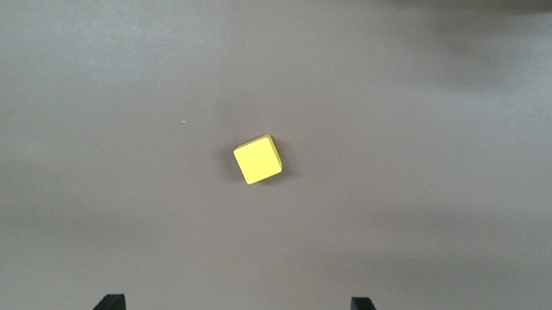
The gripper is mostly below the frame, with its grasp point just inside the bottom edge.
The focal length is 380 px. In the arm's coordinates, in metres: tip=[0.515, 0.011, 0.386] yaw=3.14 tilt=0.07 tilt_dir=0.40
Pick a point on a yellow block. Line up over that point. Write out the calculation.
Yellow block: pixel (258, 159)
Going straight down, the gripper lands at: (273, 175)
Offset right in the picture ≈ -0.019 m
Offset up in the picture ≈ 0.021 m
Picture right, in the arm's axes = (cos(yaw), sin(yaw)) = (cos(3.14), sin(3.14)) = (-1.000, 0.002)
Picture up, in the arm's axes = (-sin(yaw), cos(yaw)) = (-0.002, -1.000)
Move = offset right · picture right + offset up · picture up = -0.019 · (-1.000, 0.002) + 0.021 · (-0.002, -1.000) = (0.019, -0.021) m
Goal = tip + move = (0.515, 0.011) + (0.019, -0.021) = (0.534, -0.010) m
Distance to move = √(0.019² + (-0.021)²) = 0.028 m
Lined up to begin with (within 0.02 m)? 0.028 ≥ 0.02, so no
